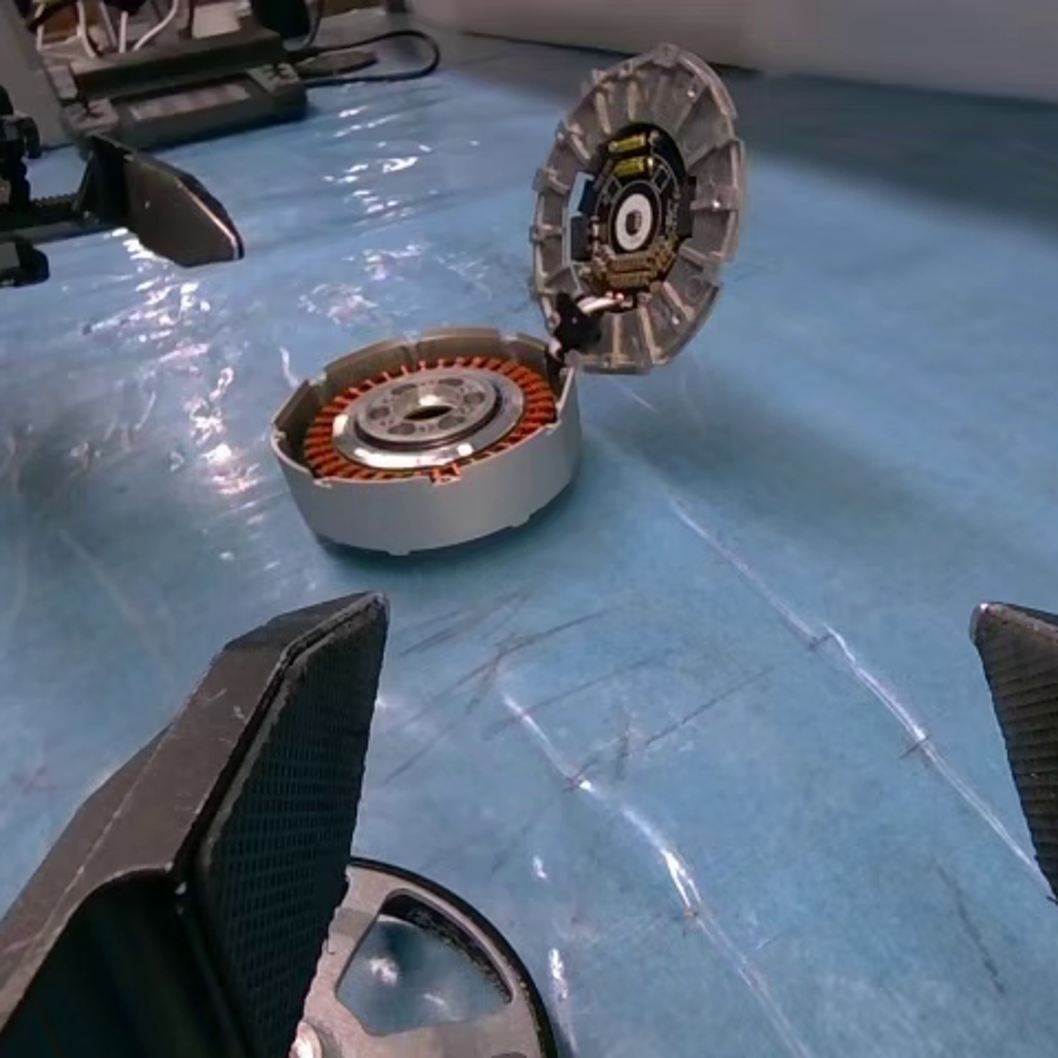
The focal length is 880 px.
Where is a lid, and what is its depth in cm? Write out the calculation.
Pixel: (638, 186)
Edges: (623, 371), (651, 50)
Span in the image = √((651 - 623)² + (371 - 50)²) = 322 px
Actual span ≈ 8.8 cm
Distance = focal length × actual span / span in the image = 880 × 8.8 / 322 = 24.0 cm
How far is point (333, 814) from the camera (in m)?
0.083
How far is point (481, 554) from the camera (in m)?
0.259
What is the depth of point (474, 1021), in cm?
13.7
